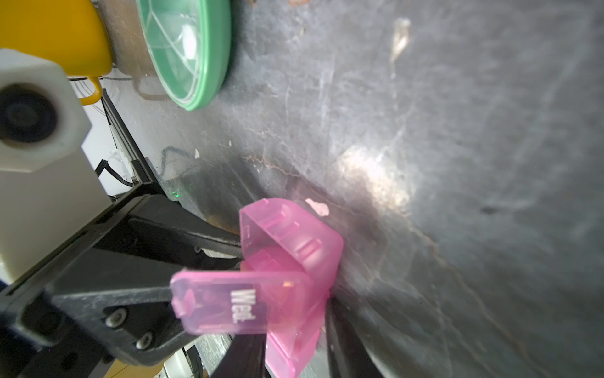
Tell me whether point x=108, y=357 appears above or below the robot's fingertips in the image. below
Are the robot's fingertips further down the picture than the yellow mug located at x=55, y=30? yes
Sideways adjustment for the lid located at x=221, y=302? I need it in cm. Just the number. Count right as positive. -2.6
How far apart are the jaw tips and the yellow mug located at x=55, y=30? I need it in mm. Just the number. 337
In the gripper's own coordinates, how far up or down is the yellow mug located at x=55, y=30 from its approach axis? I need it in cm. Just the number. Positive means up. 12.6
